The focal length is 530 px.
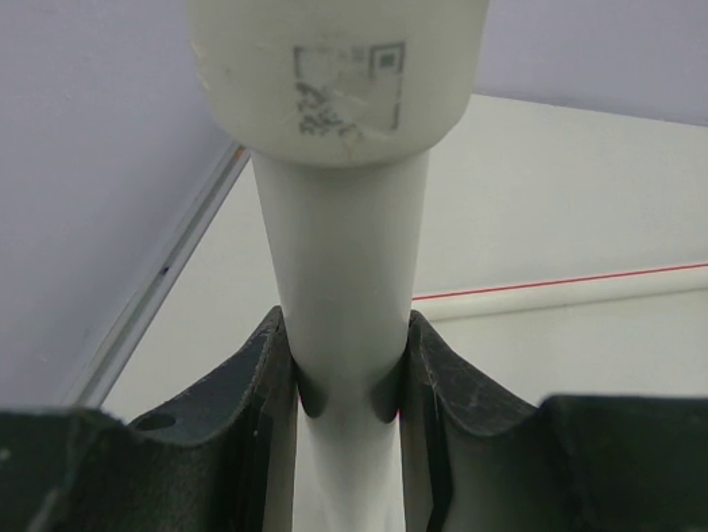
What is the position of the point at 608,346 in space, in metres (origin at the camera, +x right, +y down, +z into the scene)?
(0.206, 0.065, 0.423)

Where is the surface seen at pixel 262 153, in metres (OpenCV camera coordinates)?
(-0.012, -0.015, 0.069)

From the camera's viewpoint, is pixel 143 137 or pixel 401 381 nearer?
pixel 401 381

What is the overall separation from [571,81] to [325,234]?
0.632 m

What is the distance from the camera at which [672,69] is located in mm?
572

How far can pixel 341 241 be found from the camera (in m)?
0.082

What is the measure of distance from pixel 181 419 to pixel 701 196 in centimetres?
59.4

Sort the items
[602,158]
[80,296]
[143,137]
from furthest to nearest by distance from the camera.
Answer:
[602,158] → [143,137] → [80,296]

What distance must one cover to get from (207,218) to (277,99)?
0.504 meters

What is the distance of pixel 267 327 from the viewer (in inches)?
4.93

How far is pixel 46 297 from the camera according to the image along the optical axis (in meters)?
0.420

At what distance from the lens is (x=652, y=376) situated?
16.00 inches

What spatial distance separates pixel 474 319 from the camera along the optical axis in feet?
1.453

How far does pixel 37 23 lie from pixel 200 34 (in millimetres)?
382

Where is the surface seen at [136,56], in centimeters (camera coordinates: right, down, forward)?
(-19.0, -18.4, 46.0)

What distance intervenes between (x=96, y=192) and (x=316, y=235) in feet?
1.413

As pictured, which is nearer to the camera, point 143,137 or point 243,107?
point 243,107

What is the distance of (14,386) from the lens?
406mm

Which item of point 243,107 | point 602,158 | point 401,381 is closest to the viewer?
point 243,107

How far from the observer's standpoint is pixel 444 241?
0.499 m

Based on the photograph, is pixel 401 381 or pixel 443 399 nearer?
pixel 443 399

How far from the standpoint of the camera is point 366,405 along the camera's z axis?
4.79 inches

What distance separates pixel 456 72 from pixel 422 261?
42.7 cm
